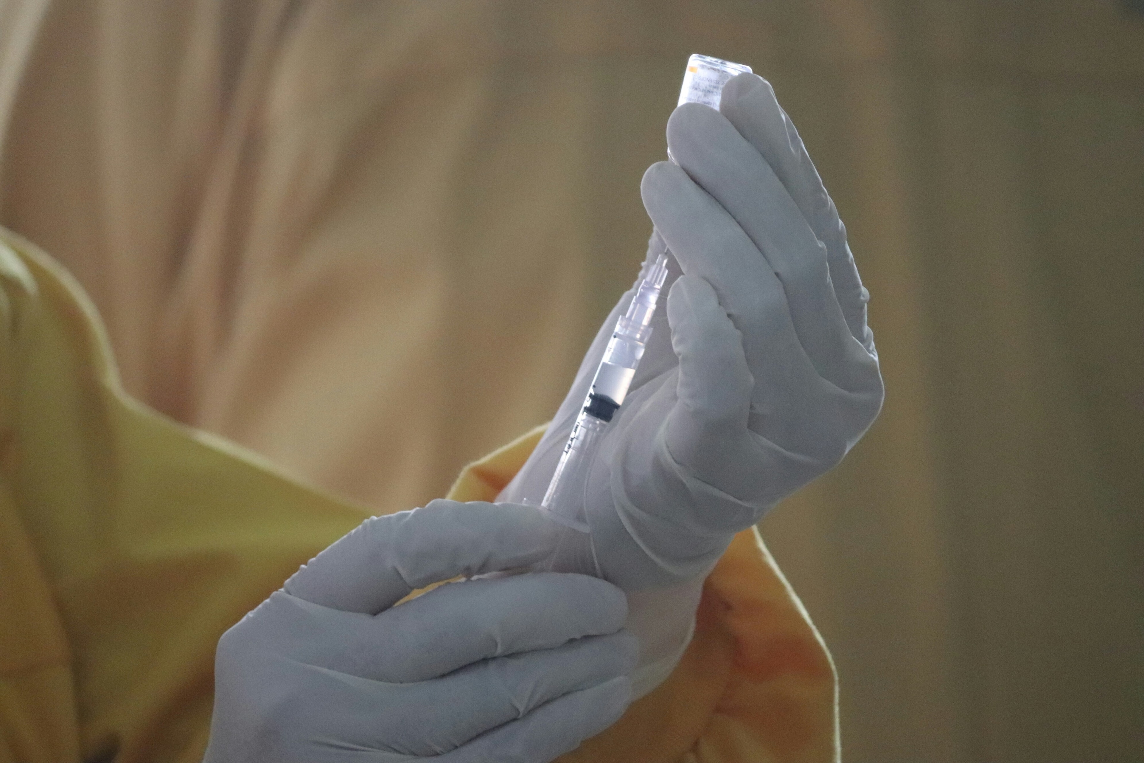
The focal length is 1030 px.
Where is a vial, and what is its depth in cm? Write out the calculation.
Pixel: (707, 79)
Edge pixels: (675, 104), (744, 64)
Apparent size = sqrt((744 - 675)^2 + (104 - 64)^2) = 80 px
Real size ≈ 2.2 cm
Depth = focal length * real size / apparent size = 1030 * 2.2 / 80 = 28.3 cm
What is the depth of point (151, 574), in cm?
30.3
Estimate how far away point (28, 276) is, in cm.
30.8
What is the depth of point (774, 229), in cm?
26.2
